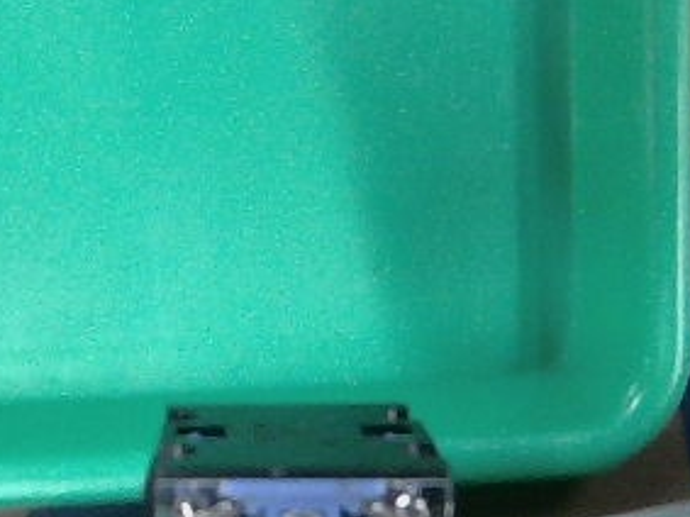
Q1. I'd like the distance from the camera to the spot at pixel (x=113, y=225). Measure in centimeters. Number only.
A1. 27.8

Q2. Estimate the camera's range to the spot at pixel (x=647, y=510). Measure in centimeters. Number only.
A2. 25.1

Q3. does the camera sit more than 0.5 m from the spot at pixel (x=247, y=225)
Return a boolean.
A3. false

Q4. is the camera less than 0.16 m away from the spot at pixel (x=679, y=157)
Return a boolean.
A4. false

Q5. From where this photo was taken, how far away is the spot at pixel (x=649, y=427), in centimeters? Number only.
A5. 27.3

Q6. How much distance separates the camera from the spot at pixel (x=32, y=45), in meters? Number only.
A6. 0.273

